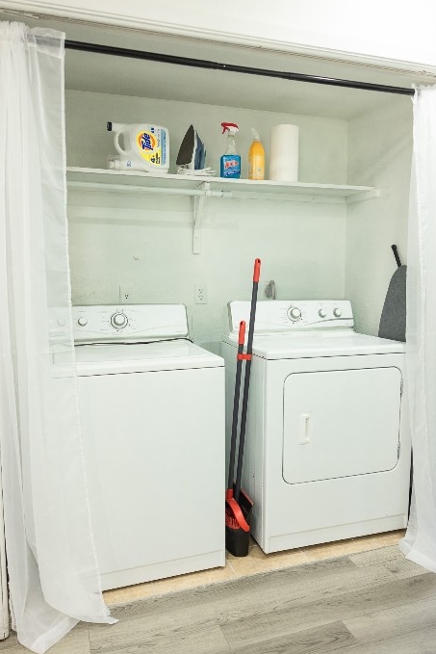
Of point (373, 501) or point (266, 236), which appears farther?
point (266, 236)

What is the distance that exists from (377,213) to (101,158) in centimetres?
151

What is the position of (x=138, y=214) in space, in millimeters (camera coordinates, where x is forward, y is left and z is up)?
(2569, 422, 594)

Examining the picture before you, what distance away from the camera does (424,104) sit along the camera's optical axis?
203cm

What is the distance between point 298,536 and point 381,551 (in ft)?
1.30

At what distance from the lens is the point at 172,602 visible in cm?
185

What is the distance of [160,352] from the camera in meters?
2.12

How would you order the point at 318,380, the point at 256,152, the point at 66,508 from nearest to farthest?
the point at 66,508 → the point at 318,380 → the point at 256,152

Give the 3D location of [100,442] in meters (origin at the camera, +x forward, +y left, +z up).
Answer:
(1.81, 0.44, -0.43)

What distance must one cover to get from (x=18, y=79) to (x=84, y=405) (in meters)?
1.10

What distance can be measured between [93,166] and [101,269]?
527 millimetres

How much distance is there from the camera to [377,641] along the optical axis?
163 centimetres

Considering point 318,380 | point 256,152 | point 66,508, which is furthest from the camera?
point 256,152

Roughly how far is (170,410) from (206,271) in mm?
1042

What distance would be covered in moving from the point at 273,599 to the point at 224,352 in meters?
1.18

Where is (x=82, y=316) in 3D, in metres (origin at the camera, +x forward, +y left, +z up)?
(2.28, 0.64, 0.05)

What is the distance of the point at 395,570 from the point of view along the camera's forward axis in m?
2.05

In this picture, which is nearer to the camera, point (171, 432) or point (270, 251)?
point (171, 432)

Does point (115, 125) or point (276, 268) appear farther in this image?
point (276, 268)

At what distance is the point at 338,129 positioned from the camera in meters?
2.90

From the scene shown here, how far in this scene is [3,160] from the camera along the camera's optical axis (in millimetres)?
1542

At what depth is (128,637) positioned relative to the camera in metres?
1.67

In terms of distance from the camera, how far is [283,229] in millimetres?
2822
